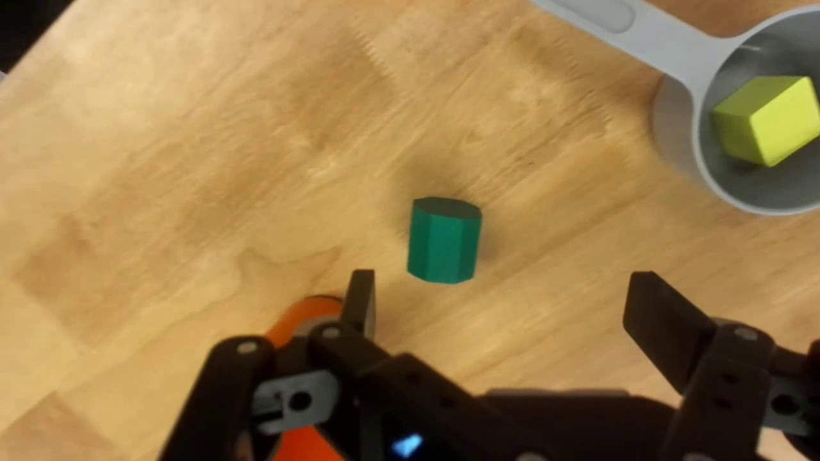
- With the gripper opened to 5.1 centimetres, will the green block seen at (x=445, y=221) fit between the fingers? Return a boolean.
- true
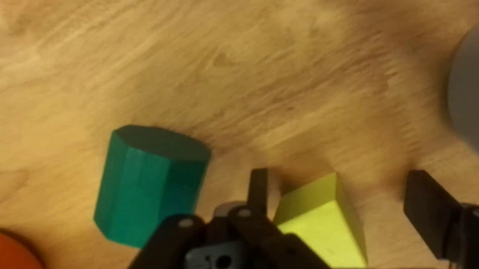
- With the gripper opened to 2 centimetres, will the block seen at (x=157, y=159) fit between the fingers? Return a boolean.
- false
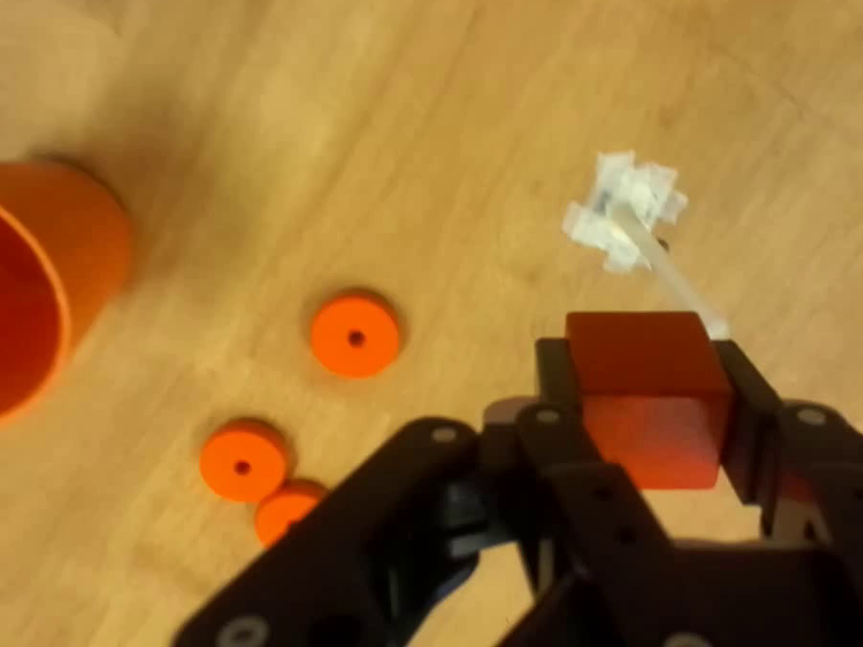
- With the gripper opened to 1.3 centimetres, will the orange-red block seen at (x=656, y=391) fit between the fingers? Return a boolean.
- false
